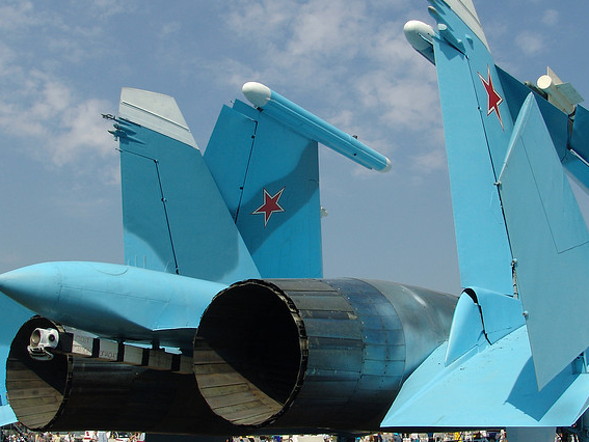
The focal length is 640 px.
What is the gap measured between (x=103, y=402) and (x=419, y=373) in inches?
99.5

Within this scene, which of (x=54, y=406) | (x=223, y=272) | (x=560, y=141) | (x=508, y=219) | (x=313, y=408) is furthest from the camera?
(x=223, y=272)

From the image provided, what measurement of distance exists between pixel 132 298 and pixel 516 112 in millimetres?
4265

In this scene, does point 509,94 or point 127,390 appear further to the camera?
point 509,94

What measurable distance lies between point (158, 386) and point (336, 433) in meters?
2.21

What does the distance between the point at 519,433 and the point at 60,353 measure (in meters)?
3.15

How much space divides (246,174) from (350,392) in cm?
513

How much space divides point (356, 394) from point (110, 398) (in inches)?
80.8

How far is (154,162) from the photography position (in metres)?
8.52

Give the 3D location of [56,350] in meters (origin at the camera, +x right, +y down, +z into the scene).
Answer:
(-1.61, 0.88, 4.37)

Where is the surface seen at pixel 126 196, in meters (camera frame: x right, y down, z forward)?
(-2.19, -0.32, 8.41)

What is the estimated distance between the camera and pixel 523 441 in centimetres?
417

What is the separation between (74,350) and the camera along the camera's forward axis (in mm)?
4417

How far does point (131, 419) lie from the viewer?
5.38 meters

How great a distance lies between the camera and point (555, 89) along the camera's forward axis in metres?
6.00

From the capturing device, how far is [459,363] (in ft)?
15.6

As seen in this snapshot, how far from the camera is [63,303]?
4530 mm

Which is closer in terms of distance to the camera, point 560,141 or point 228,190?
point 560,141

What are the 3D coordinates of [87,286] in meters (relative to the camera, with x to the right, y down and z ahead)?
(-1.49, 0.48, 4.63)

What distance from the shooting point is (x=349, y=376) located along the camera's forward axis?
438 cm

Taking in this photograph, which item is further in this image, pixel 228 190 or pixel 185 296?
pixel 228 190

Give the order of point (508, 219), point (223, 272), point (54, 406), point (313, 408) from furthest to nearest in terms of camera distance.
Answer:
point (223, 272) > point (54, 406) > point (313, 408) > point (508, 219)

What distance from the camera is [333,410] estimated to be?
14.7 ft
